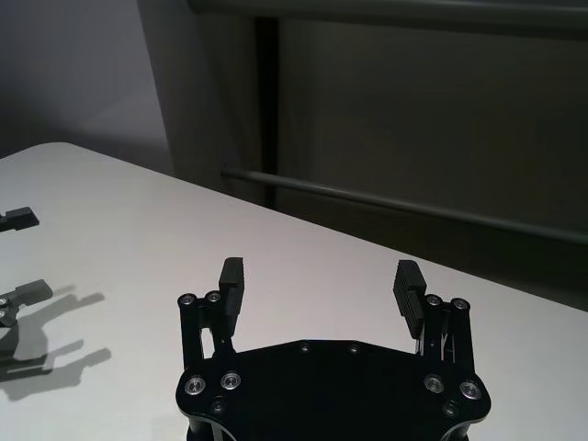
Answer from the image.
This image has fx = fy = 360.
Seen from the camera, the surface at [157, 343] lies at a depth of 14 in.
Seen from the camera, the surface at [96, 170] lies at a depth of 24 in.
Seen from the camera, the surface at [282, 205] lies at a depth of 42 in.
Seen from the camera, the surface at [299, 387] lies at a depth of 4 in.
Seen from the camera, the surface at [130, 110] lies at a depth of 24 in.
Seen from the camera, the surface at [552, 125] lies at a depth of 28 in.
